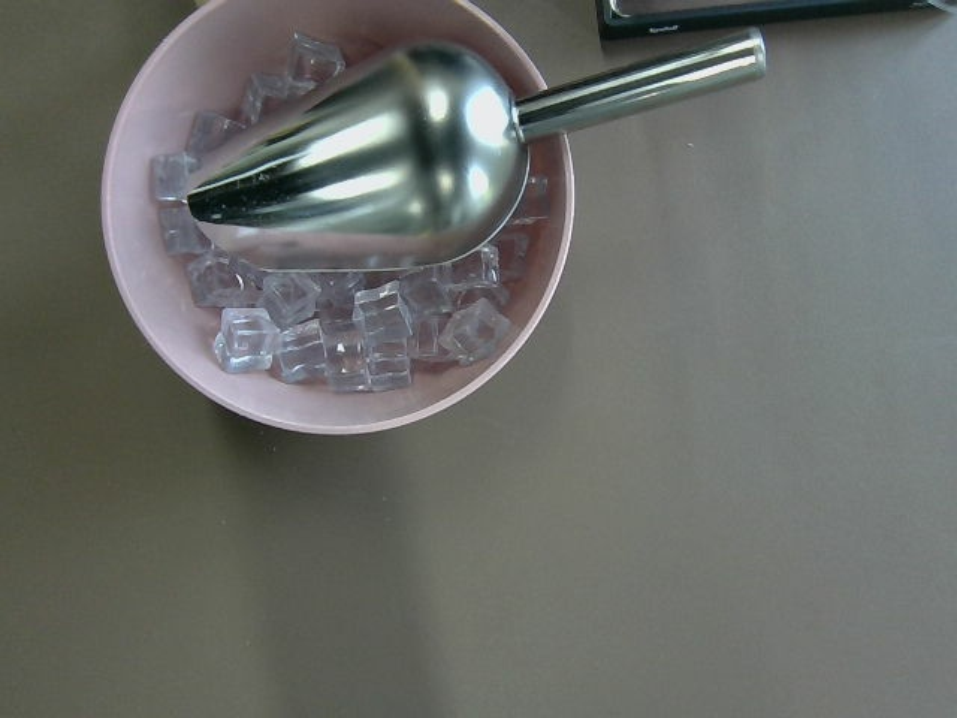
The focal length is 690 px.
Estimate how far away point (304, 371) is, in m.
0.335
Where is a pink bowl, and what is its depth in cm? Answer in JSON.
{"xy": [231, 41], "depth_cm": 30.8}
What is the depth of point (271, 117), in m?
0.302
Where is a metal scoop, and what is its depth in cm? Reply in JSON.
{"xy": [394, 168], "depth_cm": 27.8}
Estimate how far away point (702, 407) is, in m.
0.381
